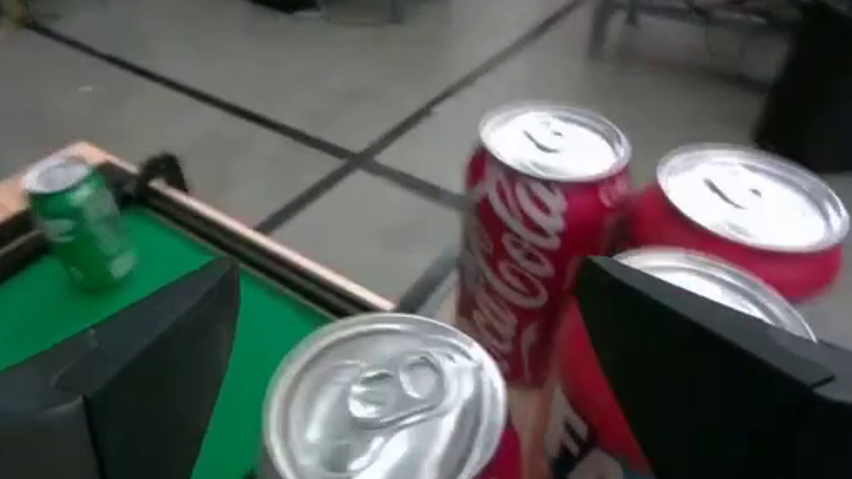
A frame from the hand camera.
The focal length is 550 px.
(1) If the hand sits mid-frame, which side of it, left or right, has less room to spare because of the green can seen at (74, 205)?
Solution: left
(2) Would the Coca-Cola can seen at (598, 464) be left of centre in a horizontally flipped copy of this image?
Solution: yes
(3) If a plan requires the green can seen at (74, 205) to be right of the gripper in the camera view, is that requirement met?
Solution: no
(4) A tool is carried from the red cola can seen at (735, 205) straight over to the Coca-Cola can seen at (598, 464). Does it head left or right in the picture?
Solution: left
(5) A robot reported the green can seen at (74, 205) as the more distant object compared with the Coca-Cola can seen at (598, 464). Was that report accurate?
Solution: yes
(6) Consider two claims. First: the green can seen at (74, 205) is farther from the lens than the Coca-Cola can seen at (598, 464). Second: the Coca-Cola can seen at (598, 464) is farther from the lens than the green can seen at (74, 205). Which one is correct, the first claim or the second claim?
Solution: the first claim
